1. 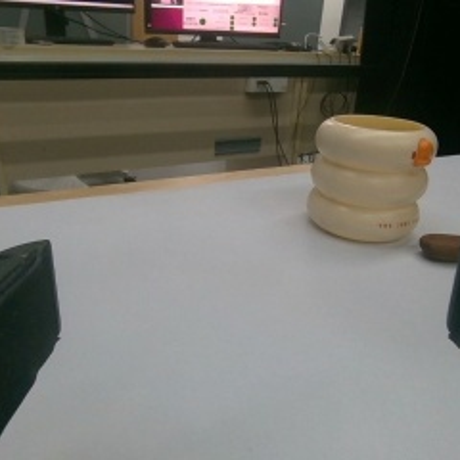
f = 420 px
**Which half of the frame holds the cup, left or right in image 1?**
Right

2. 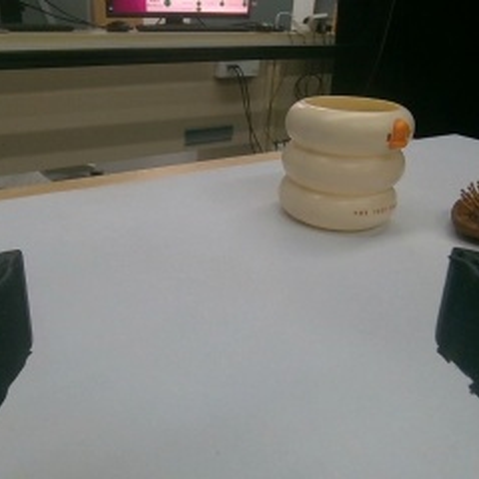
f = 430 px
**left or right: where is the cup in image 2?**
Right

